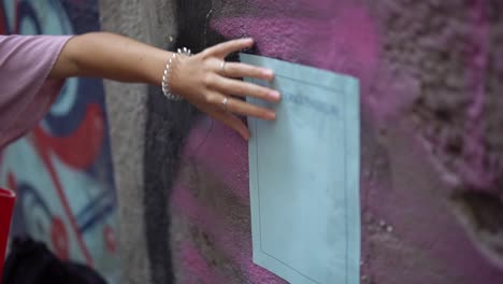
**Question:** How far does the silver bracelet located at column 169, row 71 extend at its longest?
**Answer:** Around 0.06 m

